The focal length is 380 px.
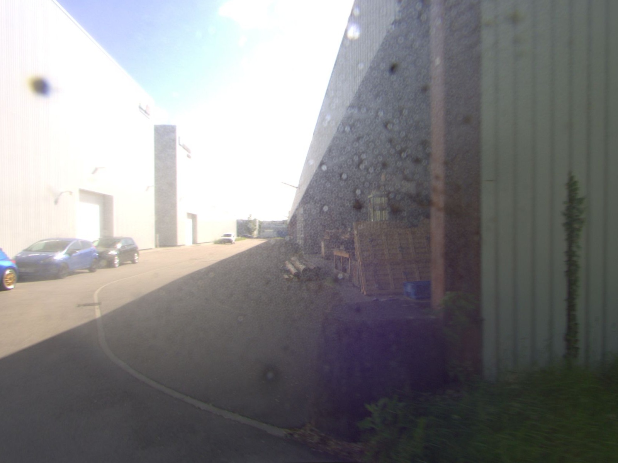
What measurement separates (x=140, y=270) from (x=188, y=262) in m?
4.89

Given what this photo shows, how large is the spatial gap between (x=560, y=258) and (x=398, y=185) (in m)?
7.92

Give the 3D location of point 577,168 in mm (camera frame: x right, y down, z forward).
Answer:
(2490, -564, 3409)

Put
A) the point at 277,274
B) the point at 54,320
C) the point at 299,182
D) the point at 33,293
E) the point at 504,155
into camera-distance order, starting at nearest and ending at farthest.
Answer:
1. the point at 504,155
2. the point at 54,320
3. the point at 33,293
4. the point at 277,274
5. the point at 299,182

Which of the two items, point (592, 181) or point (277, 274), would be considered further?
point (277, 274)

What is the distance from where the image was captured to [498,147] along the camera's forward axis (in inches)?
132

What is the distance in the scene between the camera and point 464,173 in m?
3.41

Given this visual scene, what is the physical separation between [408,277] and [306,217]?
20.5 metres

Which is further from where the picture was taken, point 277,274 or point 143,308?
point 277,274

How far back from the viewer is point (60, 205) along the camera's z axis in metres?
22.8

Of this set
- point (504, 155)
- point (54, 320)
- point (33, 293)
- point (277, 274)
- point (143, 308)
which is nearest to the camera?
point (504, 155)

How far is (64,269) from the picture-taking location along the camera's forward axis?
14.8 m

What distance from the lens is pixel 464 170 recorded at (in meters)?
3.41

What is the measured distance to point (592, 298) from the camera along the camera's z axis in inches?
134

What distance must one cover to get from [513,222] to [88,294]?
445 inches

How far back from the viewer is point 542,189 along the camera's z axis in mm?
3356

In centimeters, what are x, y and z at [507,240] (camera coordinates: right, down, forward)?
(179, 8, 333)

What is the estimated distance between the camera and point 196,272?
15.2 meters

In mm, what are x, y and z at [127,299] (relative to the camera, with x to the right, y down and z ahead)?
(-4649, 1683, 9930)

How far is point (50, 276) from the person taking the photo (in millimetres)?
14972

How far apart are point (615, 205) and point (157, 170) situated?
49.6m

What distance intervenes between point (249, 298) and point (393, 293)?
336cm
